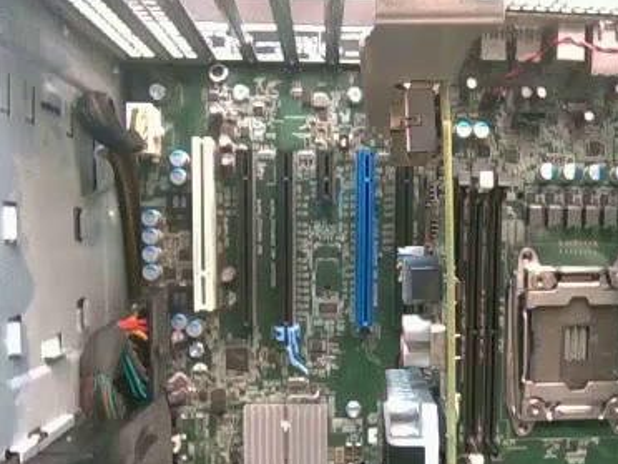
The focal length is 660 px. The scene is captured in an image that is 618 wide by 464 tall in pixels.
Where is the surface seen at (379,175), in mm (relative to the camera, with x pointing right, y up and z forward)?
(37, 29, 345)

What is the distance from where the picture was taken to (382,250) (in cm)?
34.3

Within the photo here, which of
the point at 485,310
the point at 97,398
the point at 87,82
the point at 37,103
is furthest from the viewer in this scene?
the point at 485,310

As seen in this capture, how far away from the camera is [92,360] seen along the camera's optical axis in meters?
0.282

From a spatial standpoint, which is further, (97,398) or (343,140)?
(343,140)

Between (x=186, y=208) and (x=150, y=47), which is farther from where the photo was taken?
(x=186, y=208)

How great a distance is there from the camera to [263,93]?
1.145 ft

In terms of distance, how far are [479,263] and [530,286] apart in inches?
1.20

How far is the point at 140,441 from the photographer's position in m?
0.275

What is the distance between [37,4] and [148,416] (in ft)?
0.557

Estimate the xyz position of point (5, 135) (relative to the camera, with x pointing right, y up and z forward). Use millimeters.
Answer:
(-99, 31, 231)

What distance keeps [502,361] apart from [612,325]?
64 millimetres

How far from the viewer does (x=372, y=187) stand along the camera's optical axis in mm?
339

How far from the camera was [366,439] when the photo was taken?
0.344m

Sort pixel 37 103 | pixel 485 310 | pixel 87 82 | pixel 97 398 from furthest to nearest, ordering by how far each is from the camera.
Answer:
pixel 485 310
pixel 87 82
pixel 97 398
pixel 37 103

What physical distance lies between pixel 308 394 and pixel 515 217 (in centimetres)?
14.5

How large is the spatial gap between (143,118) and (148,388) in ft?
0.423

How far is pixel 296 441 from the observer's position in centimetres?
34.1

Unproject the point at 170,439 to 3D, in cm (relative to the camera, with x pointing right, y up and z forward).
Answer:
(-6.8, -10.2, 32.0)

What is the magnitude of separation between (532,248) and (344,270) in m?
0.102

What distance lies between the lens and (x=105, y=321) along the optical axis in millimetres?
315

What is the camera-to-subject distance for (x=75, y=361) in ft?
0.914

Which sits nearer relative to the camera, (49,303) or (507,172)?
(49,303)
